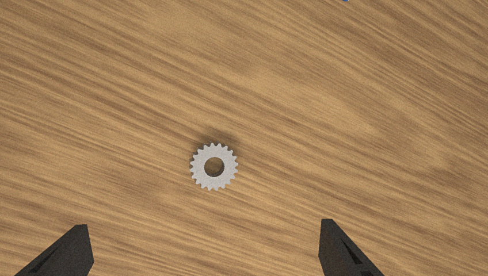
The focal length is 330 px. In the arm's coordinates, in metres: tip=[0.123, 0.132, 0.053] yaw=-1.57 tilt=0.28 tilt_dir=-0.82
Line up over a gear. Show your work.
Gear: pixel (218, 176)
Where the gripper would land: (189, 180)
Error right in the image ~ 0.015 m
Error up in the image ~ 0.003 m
Image right, in the arm's axes = (cos(yaw), sin(yaw)) = (cos(-1.57), sin(-1.57)) = (0.001, -1.000)
Image up, in the arm's axes = (-sin(yaw), cos(yaw)) = (1.000, 0.001)
Move = error right * image right + error up * image up = 0.015 * (0.001, -1.000) + 0.003 * (1.000, 0.001) = (0.003, -0.015) m
New position = tip + move = (0.123, 0.132) + (0.003, -0.015) = (0.126, 0.117) m
Length of the move = sqrt(0.003**2 + (-0.015)**2) = 0.015 m
Lined up to begin with (within 0.02 m)? 0.015 < 0.02, so yes
